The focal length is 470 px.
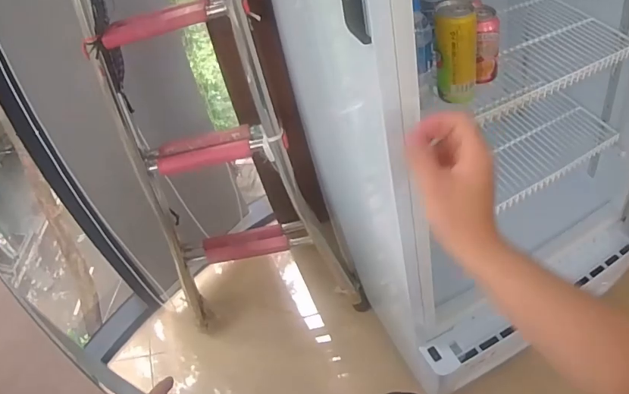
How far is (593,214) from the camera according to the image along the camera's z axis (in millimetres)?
949

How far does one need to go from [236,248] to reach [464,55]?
81.1cm

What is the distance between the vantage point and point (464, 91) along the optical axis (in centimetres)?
62.8

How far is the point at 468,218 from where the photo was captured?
1.307ft

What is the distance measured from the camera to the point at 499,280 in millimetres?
396

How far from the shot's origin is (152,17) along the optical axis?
0.800 metres

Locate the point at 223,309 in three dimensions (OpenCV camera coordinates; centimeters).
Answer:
(-28.8, 35.0, 140.0)

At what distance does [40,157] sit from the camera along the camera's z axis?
1.031 m

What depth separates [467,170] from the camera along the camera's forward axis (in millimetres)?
405

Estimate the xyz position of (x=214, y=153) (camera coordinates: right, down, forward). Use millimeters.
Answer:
(-223, -91, 1018)

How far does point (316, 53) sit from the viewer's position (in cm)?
88.0

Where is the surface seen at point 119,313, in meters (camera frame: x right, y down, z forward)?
(-0.668, 0.406, 1.449)

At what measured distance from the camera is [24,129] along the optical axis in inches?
38.21
